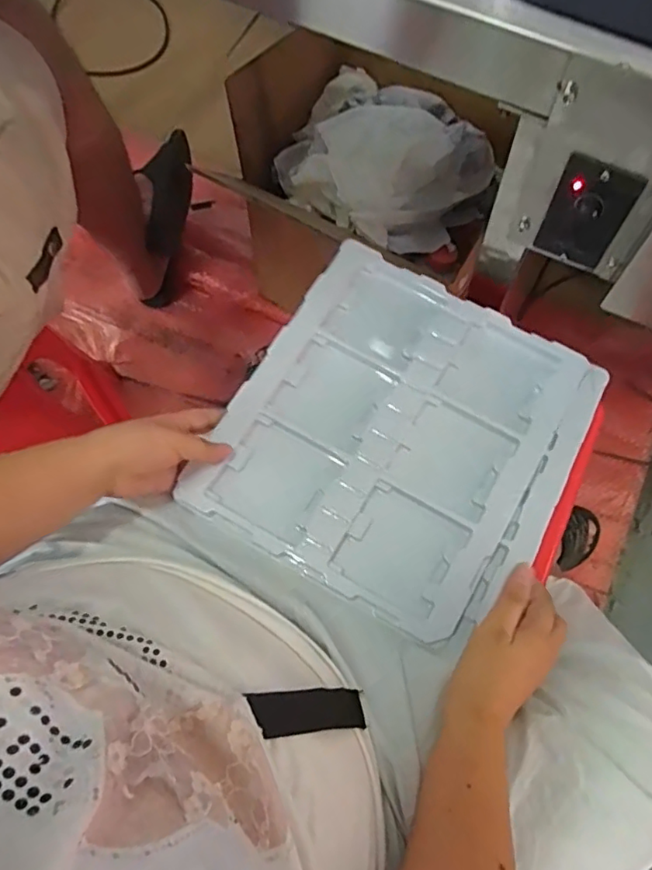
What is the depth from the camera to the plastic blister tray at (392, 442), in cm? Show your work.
Edge pixels: (243, 382), (552, 562)
True span parallel to the image plane ≈ 33.9 cm
Apparent span = √((552 − 243)² + (562 − 382)²) = 358 px
Focal length ≈ 560 px
Distance from the camera = focal length × true span ÷ apparent span = 560 × 33.9 ÷ 358 = 53.0 cm
